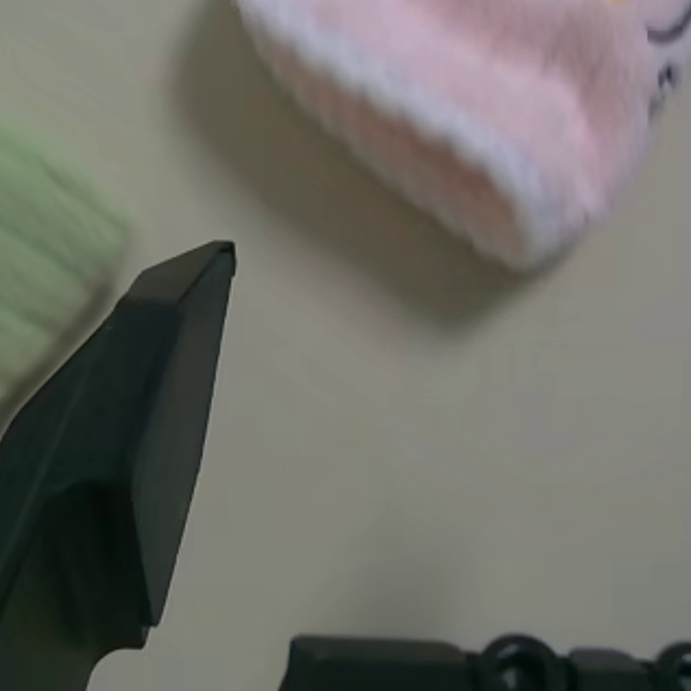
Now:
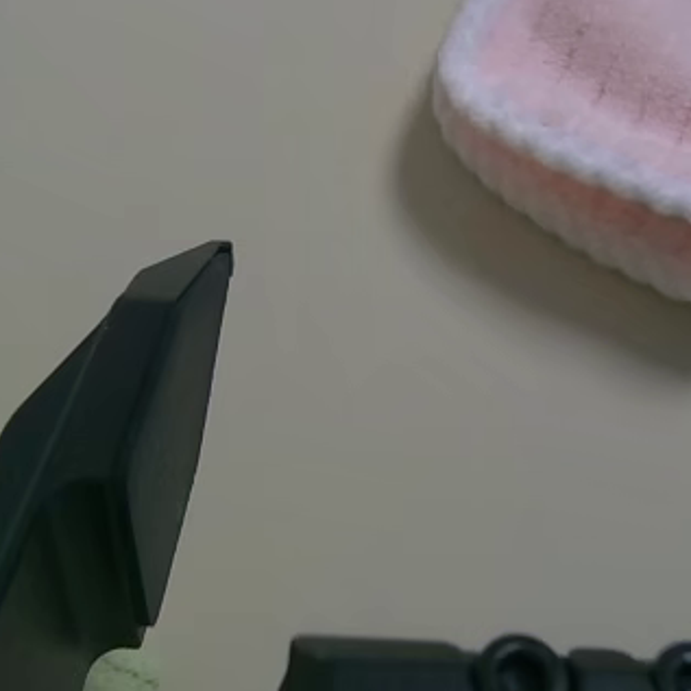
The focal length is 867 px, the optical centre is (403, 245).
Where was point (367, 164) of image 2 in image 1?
[150, 43]
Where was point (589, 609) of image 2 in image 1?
[305, 544]
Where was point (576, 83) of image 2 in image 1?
out of view
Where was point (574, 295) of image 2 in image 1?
[351, 215]
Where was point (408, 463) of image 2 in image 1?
hidden
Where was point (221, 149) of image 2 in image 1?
out of view
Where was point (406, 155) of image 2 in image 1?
[195, 37]
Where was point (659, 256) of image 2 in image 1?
[436, 186]
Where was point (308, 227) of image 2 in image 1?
[75, 110]
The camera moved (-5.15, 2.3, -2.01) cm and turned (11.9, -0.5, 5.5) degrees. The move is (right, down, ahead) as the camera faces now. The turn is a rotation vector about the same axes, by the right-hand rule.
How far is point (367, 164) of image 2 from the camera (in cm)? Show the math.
In image 1: (150, 43)
Lens distortion: small
With the camera's turn undone = (150, 43) rotated by (-11.9, 0.5, -5.5) degrees = (155, 251)
Parallax in x = 155 - 367 = -212 px
Pixels from centre = 155 - 403 = -248 px
Depth = (focal length × move right - pixels from centre × move ahead) / parallax = (867 × (-5.15) - (-248) × (-2.01)) / (-212) = (-4465.05 - 498.48) / (-212) = -4963.53 / (-212) = 23.4 cm
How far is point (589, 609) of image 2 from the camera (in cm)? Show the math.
In image 1: (305, 544)
Lens distortion: small
With the camera's turn undone = (305, 544) rotated by (-11.9, 0.5, -5.5) degrees = (344, 773)
Parallax in x = 344 - 589 = -245 px
Pixels from centre = 344 - 403 = -59 px
Depth = (focal length × move right - pixels from centre × move ahead) / parallax = (867 × (-5.15) - (-59) × (-2.01)) / (-245) = (-4465.05 - 118.59) / (-245) = -4583.64 / (-245) = 18.7 cm
